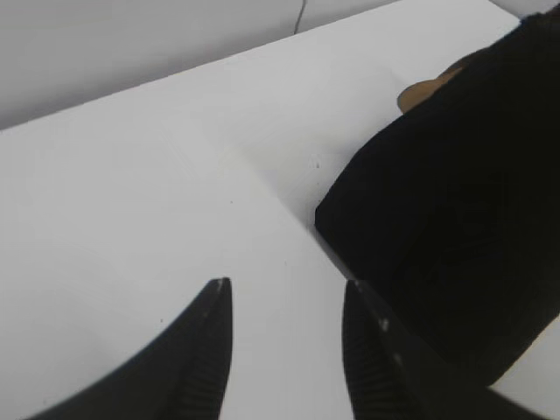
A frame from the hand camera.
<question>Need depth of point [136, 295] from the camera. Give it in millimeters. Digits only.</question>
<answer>266</answer>
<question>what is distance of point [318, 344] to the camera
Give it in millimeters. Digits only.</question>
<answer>284</answer>
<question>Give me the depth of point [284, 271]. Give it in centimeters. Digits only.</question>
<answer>31.0</answer>
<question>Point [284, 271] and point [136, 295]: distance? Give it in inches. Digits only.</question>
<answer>4.0</answer>
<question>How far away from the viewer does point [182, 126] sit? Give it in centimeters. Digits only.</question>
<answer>37.9</answer>
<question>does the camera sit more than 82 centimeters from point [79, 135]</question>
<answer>No</answer>
